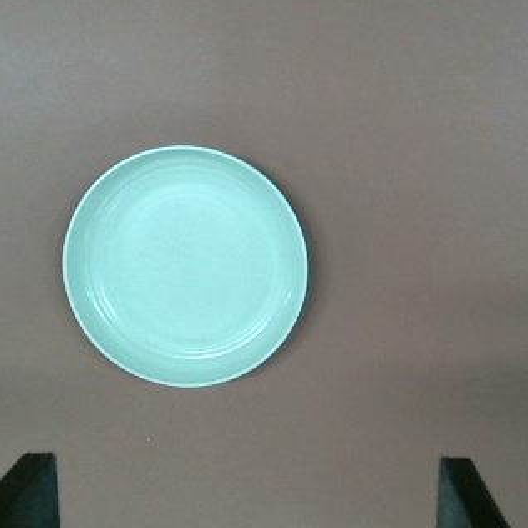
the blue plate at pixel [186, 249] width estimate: 20 cm
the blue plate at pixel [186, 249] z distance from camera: 54 cm
